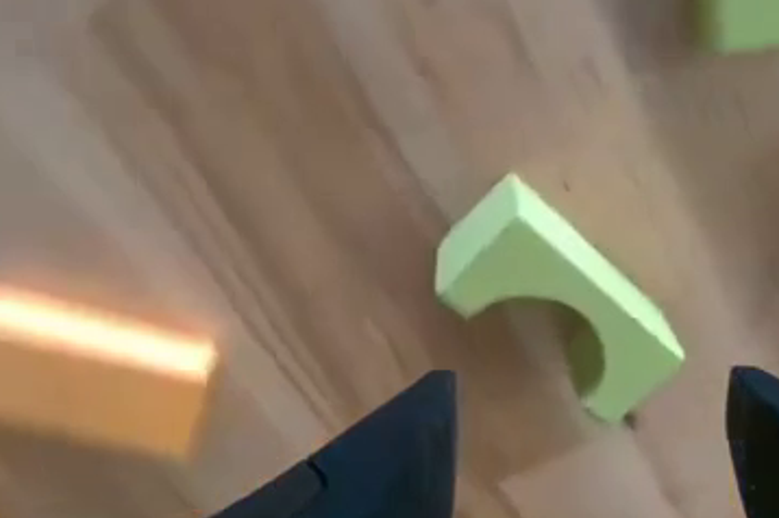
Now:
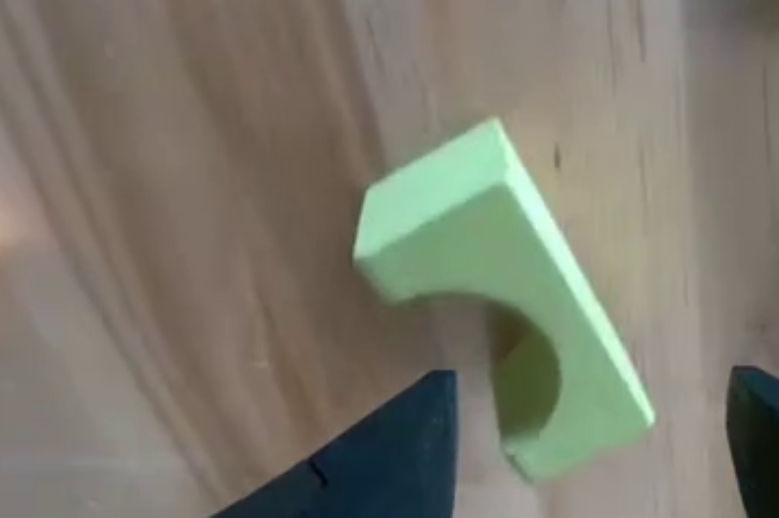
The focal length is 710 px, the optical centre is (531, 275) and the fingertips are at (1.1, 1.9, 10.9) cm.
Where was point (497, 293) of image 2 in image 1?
[540, 294]
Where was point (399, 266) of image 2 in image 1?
[466, 293]
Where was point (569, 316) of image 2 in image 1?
[596, 299]
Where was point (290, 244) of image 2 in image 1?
[394, 295]
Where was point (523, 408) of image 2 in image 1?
[587, 371]
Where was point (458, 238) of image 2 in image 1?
[498, 264]
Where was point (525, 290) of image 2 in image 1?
[558, 287]
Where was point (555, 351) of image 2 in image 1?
[593, 326]
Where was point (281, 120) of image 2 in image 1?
[367, 215]
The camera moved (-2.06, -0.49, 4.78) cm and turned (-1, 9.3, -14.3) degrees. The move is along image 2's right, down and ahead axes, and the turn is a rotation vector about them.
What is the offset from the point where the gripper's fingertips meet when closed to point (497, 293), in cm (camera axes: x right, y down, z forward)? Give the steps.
In image 1: (540, 294)
Lens distortion: small
Without the rotation = (540, 294) rotated by (1, -9.3, 14.3) degrees = (422, 269)
Shift in x = 422 − 497 = -75 px
Pixels from centre = 422 − 531 = -109 px
Depth = (focal length × move right − pixels from centre × move ahead) ÷ shift = (710 × (-2.06) − (-109) × 4.78) ÷ (-75) = (-1462.6 − (-521.02)) ÷ (-75) = -941.58 ÷ (-75) = 12.6 cm
Right of the camera = (x − centre x) × depth ÷ focal length = (497 − 531) × 12.6 ÷ 710 = -0.6 cm
Down from the camera = (y − centre y) × depth ÷ focal length = (293 − 275) × 12.6 ÷ 710 = 0.3 cm
From the fingertips = (right, down, depth) − fingertips = (-0.6, 0.3, 12.6) − (1.1, 1.9, 10.9) = (-1.7, -1.6, 1.7) cm
Between the fingers? no
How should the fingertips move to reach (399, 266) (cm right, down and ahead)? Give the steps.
In image 1: (466, 293)
Lens distortion: small
Without the rotation = (466, 293) rotated by (1, -9.3, 14.3) degrees = (347, 249)
Shift in x = 347 − 399 = -52 px
Pixels from centre = 347 − 531 = -184 px
Depth = (focal length × move right − pixels from centre × move ahead) ÷ shift = (710 × (-2.06) − (-184) × 4.78) ÷ (-52) = (-1462.6 − (-879.52)) ÷ (-52) = -583.08 ÷ (-52) = 11.2 cm
Right of the camera = (x − centre x) × depth ÷ focal length = (399 − 531) × 11.2 ÷ 710 = -2.1 cm
Down from the camera = (y − centre y) × depth ÷ focal length = (266 − 275) × 11.2 ÷ 710 = -0.1 cm
From the fingertips = (right, down, depth) − fingertips = (-2.1, -0.1, 11.2) − (1.1, 1.9, 10.9) = (-3.2, -2.0, 0.3) cm
Between the fingers? maybe
